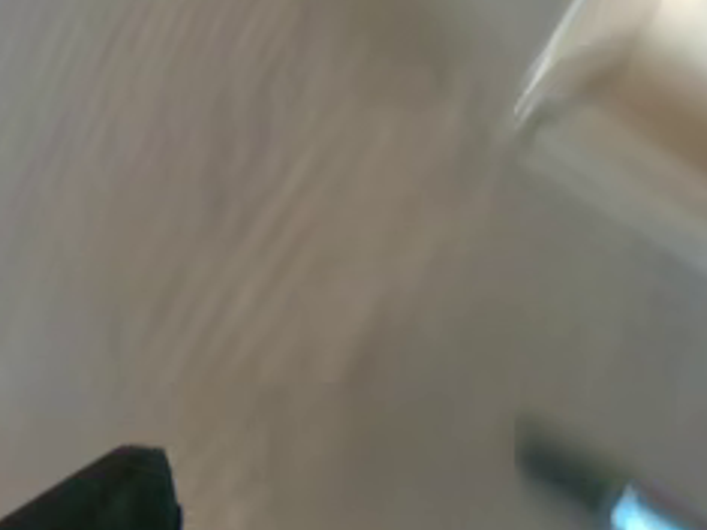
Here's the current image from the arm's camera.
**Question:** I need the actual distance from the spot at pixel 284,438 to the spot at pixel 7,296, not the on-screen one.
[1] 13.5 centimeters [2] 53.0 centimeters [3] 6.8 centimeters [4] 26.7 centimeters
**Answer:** 1

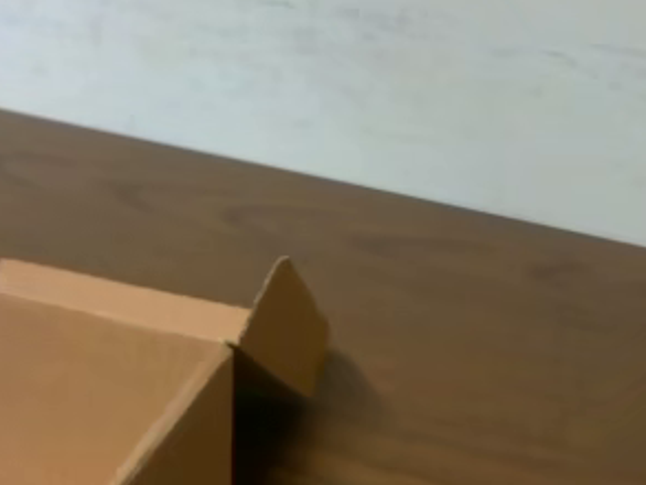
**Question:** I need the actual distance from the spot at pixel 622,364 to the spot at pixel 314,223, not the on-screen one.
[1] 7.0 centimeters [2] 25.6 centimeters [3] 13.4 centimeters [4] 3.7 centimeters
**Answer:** 2

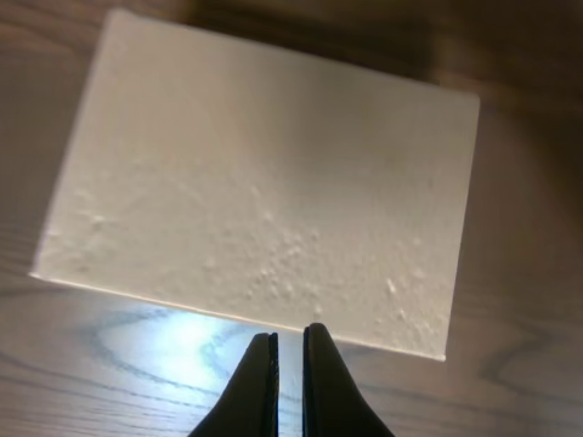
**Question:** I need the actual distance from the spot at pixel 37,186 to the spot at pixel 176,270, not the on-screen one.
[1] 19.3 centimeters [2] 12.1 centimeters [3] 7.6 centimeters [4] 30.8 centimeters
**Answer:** 1

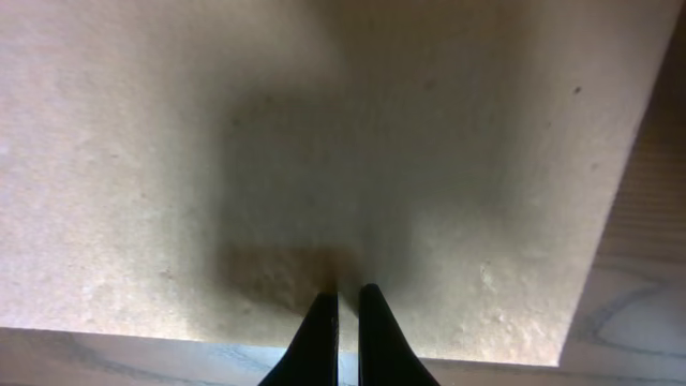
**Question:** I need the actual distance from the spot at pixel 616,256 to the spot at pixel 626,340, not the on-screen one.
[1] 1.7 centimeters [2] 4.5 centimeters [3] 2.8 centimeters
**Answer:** 2

